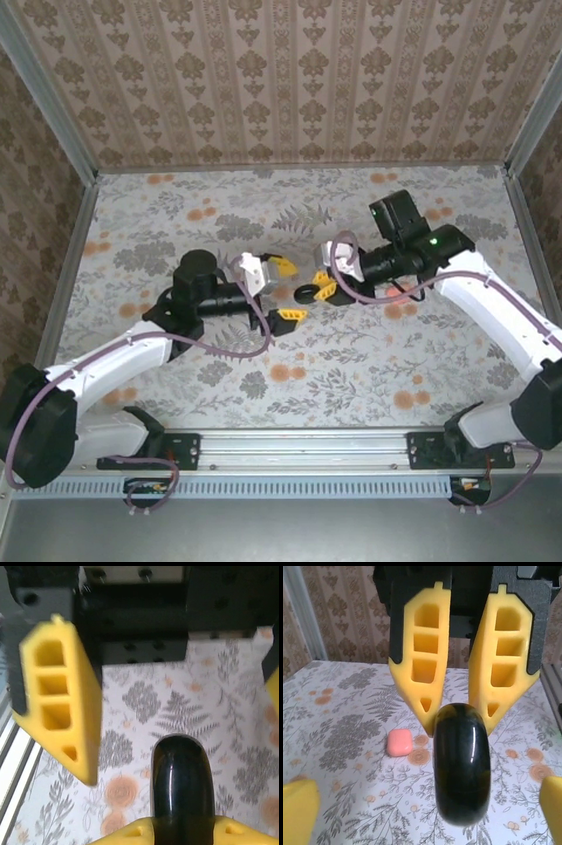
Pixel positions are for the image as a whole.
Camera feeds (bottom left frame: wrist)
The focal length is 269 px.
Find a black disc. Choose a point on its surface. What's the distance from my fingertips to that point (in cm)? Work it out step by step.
Where the fingertips would meet: pixel (182, 832), depth ≈ 9.3 cm
Black disc: pixel (180, 792), depth ≈ 8.0 cm
Forward = object depth − fingertip depth = 8.0 − 9.3 = -1.3 cm
Right of the fingertips ≈ -0.1 cm
Down from the fingertips ≈ -1.7 cm
Distance = √(forward² + right² + down²) = √((-1.3)² + (-0.1)² + (-1.7)²) = 2.1 cm
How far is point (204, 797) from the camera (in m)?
0.081
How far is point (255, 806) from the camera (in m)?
0.333
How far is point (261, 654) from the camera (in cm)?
46.5
